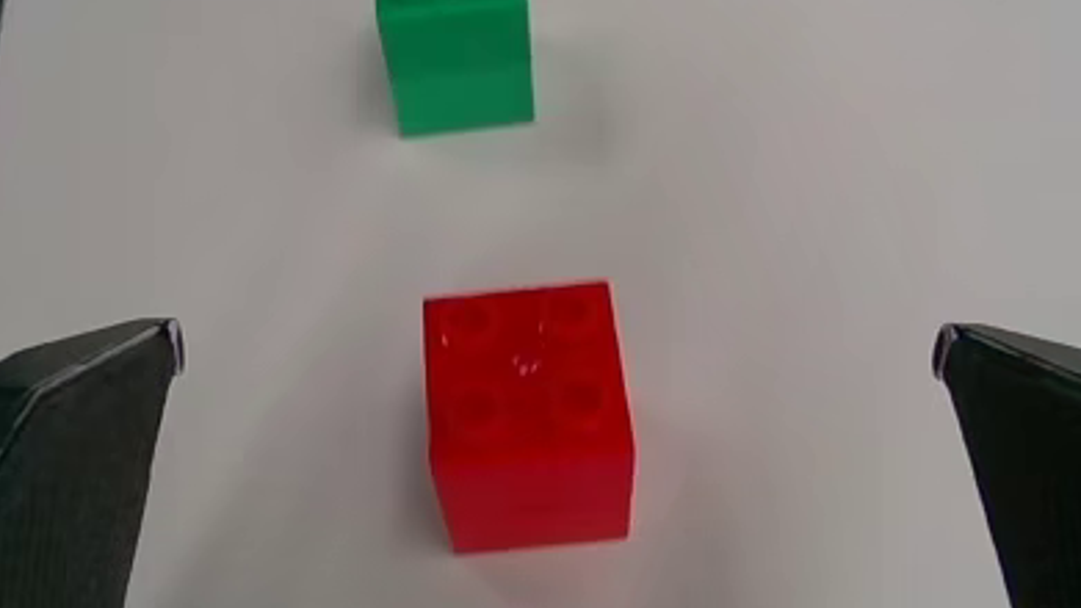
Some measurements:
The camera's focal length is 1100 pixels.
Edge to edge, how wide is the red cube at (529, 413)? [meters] 0.028 meters
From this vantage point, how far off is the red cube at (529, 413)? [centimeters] 15.2 centimeters
